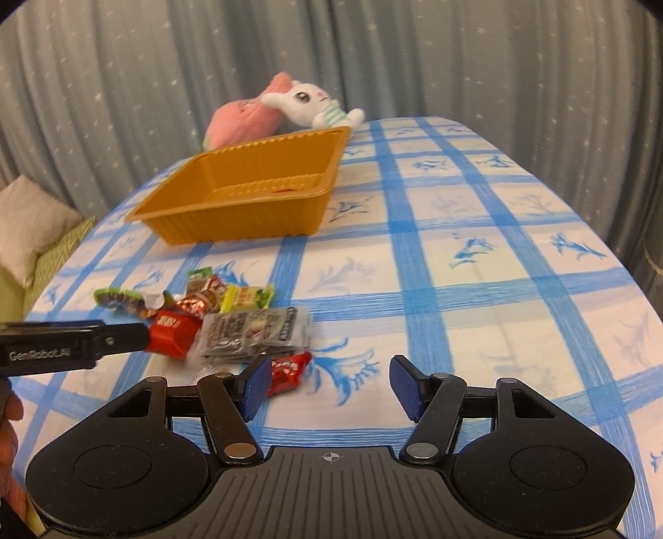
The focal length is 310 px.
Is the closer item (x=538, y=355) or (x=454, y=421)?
(x=454, y=421)

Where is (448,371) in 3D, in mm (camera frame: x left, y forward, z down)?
(-73, 179, 52)

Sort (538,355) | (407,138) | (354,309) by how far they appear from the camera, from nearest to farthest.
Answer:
(538,355), (354,309), (407,138)

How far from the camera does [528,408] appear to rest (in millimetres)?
70

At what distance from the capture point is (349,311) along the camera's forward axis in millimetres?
234

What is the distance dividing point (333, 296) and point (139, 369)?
17.8 cm

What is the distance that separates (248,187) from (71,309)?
0.32 meters

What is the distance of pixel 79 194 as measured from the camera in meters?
0.89

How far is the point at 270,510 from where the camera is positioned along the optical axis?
1.61 inches

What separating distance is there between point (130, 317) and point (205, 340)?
13.3 centimetres

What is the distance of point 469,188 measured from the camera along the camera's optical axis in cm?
35.3

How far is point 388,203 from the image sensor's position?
353 millimetres

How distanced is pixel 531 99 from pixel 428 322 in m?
0.92

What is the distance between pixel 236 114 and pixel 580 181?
1.08 meters

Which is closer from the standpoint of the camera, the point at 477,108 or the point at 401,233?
the point at 401,233

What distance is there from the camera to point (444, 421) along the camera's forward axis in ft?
0.22

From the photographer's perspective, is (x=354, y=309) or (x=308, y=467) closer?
(x=308, y=467)

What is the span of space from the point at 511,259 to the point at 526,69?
813 millimetres

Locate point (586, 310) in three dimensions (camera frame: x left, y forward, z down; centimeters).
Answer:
(-20.0, 18.2, 1.9)

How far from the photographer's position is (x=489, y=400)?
0.08 m

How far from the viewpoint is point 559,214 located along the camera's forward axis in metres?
0.28

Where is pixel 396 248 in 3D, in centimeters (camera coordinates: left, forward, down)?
(-6.1, 28.4, -3.6)

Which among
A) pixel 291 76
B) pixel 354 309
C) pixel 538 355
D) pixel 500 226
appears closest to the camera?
pixel 538 355
